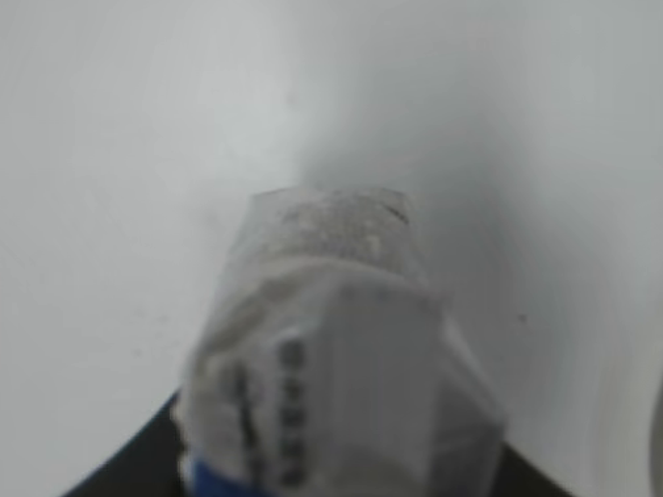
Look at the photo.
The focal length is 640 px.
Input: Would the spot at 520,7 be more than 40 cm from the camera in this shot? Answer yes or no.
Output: no
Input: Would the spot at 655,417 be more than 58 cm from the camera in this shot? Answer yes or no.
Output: no
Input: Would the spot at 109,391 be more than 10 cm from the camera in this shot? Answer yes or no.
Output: yes
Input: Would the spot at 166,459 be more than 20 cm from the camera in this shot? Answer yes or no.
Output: no
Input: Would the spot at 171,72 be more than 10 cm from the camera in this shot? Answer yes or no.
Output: yes
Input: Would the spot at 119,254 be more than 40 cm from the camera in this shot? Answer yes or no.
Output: no
